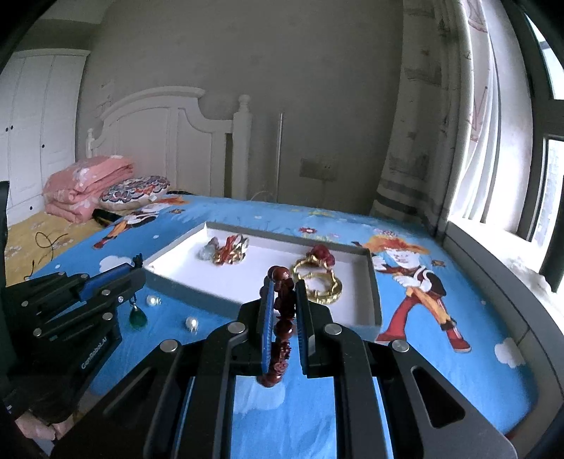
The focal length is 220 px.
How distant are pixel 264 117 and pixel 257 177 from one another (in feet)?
1.008

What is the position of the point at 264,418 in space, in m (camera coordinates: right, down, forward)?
(-0.015, 0.144, 0.124)

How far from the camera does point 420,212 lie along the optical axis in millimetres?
659

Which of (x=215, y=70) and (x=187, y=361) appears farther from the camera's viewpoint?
(x=215, y=70)

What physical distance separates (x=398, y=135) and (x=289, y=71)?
2.003 ft

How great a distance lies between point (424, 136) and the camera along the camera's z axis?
58.1 cm

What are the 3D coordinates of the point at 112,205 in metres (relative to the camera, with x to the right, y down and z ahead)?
(-0.728, -0.117, 0.708)

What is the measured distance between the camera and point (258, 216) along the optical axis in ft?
1.709

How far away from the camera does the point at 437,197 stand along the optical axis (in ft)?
1.574

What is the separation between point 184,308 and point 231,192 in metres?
0.950

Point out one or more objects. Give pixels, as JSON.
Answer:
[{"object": "green teardrop pendant", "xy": [138, 318]}]

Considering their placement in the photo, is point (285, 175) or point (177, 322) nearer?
point (177, 322)

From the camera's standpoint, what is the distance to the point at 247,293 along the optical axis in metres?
0.264

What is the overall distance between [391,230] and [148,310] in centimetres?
54.4

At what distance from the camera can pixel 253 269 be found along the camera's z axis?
1.021 feet

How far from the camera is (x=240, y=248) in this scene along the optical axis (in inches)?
12.59

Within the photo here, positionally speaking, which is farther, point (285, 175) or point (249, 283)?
point (285, 175)

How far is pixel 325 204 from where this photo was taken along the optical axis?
1077 mm
